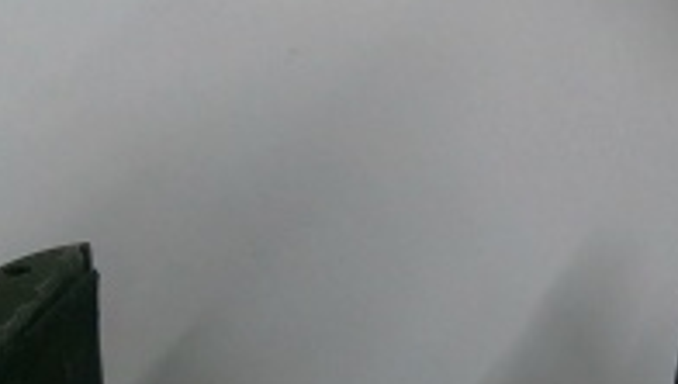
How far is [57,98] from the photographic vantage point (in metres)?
0.136

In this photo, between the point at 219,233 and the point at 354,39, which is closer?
the point at 219,233

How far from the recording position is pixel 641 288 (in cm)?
12.8

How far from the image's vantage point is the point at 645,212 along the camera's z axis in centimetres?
13.5

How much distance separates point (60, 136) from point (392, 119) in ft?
0.196

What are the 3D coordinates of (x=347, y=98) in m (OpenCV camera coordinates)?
(0.002, -0.017, 0.141)

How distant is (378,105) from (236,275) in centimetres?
4.2

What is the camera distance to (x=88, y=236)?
0.124m

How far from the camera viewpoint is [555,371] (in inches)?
4.73

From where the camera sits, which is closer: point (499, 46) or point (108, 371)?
point (108, 371)

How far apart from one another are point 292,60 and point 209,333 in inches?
2.17

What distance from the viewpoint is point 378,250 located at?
128 millimetres

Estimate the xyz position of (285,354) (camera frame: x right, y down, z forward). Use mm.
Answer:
(-9, 26, 118)

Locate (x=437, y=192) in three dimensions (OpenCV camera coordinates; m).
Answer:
(0.017, 0.000, 0.134)

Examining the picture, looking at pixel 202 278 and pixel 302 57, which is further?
pixel 302 57

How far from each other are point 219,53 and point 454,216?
0.176ft

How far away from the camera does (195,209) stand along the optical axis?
12.8 cm

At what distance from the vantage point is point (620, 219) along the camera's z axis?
134mm

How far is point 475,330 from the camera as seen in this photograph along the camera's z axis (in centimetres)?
12.2

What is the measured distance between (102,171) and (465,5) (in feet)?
0.257

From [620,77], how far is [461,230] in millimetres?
48
